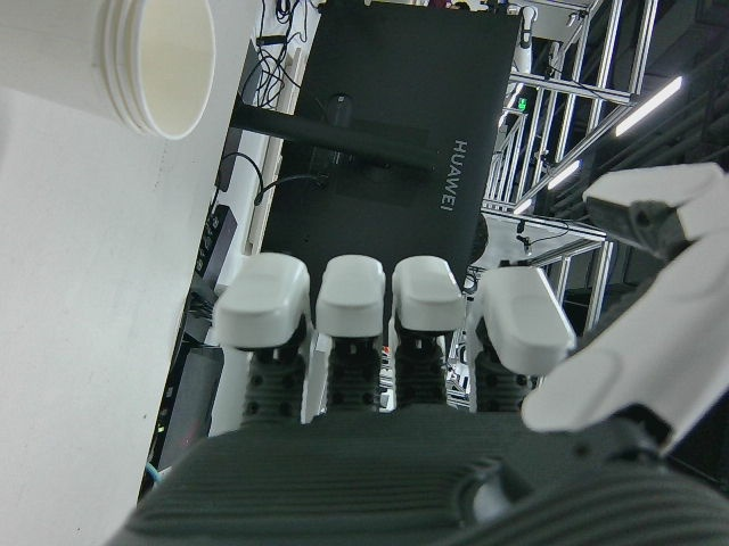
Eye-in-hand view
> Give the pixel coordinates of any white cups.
[131, 57]
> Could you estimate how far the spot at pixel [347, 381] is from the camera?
160 mm
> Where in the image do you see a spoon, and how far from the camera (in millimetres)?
not found
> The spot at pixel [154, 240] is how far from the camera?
531 mm
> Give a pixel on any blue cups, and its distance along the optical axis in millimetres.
can't see any blue cups
